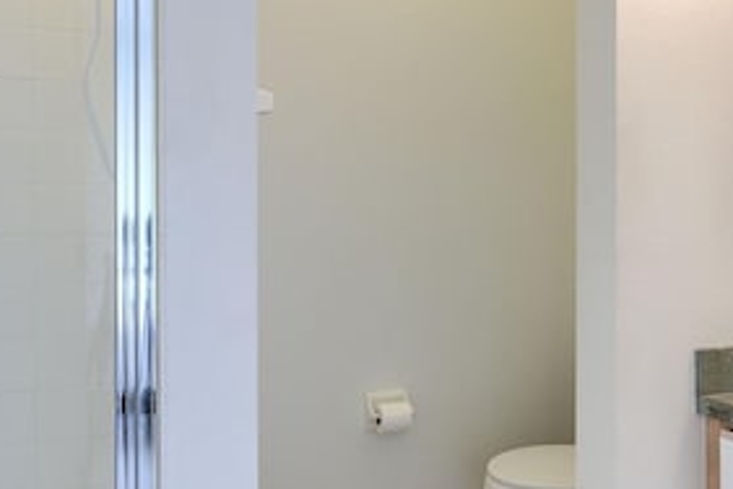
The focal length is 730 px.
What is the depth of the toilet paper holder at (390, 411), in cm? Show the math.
Endpoints: (365, 410), (415, 410)
Real span ~ 16.3 cm
Span in the image = 415 - 365 = 50 px
Depth = focal length * real span / span in the image = 730 * 16.3 / 50 = 238.0 cm
